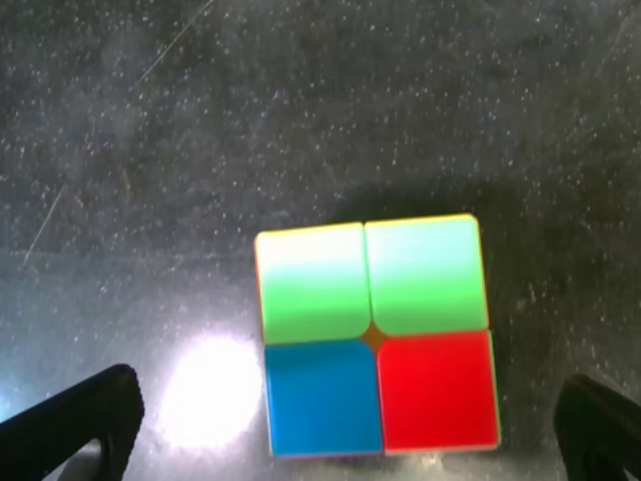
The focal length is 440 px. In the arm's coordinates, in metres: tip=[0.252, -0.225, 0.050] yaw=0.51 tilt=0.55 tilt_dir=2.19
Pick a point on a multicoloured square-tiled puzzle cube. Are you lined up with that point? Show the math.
Multicoloured square-tiled puzzle cube: at (382, 382)
Going straight down, the gripper lands at: (350, 379)
Offset right in the picture ≈ 0.008 m
Offset up in the picture ≈ 0.000 m
Picture right, in the arm's axes = (cos(yaw), sin(yaw)) = (cos(0.51), sin(0.51)) = (0.873, 0.488)
Picture up, in the arm's axes = (-sin(yaw), cos(yaw)) = (-0.488, 0.873)
Move = offset right × picture right + offset up × picture up = 0.008 × (0.873, 0.488) + 0.000 × (-0.488, 0.873) = (0.007, 0.004) m
Target = tip + move = (0.252, -0.225) + (0.007, 0.004) = (0.259, -0.221) m
Distance to move = √(0.007² + 0.004²) = 0.008 m
Lined up (within 0.02 m)? 0.008 < 0.02, so yes
